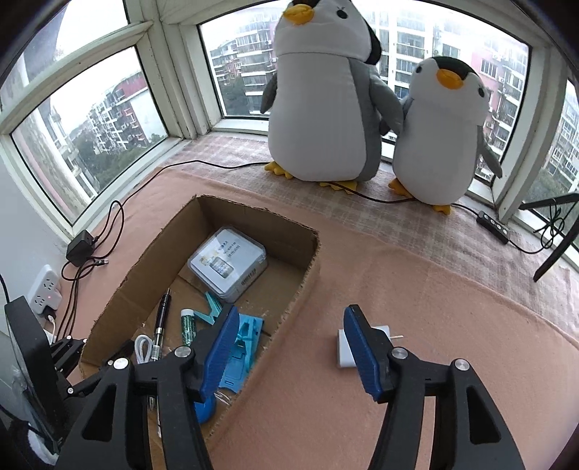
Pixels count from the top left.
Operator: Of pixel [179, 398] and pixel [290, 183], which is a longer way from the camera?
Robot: pixel [290, 183]
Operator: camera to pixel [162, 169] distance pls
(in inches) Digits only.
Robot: 16.9
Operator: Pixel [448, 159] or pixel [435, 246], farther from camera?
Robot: pixel [435, 246]
